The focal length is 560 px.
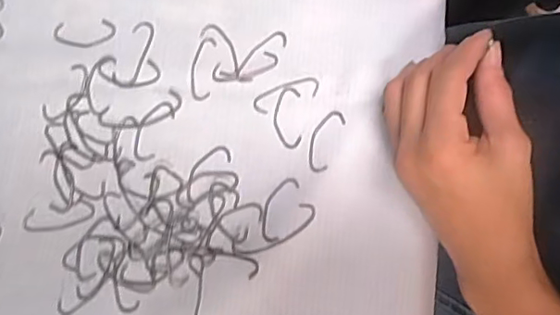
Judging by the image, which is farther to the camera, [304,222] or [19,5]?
[19,5]

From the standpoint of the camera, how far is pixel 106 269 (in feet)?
1.097

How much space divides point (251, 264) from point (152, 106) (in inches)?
4.47

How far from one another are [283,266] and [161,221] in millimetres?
76

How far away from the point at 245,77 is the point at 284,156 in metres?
0.055

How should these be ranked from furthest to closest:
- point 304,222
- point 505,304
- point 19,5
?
point 19,5, point 304,222, point 505,304

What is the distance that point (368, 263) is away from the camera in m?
0.321

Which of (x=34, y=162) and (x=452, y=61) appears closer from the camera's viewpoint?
(x=452, y=61)

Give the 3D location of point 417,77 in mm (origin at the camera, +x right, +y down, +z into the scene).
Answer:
(74, -43, 294)

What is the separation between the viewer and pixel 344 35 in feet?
1.138

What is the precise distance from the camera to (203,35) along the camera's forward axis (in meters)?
0.353

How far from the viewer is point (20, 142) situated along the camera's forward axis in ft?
1.146

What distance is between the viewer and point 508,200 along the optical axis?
0.277 meters

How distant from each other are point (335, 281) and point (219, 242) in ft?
0.232

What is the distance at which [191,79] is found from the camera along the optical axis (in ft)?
1.145

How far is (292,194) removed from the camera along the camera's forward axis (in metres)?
0.331

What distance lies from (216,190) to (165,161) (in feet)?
0.118

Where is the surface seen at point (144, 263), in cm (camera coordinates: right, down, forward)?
(-7.8, 6.1, 33.3)

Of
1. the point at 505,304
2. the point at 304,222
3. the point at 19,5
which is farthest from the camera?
the point at 19,5

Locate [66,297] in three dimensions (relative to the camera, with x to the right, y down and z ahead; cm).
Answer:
(-12.2, 8.0, 33.3)

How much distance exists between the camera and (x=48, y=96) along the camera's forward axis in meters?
0.353

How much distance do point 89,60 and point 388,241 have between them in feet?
0.699

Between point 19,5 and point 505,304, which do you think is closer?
point 505,304
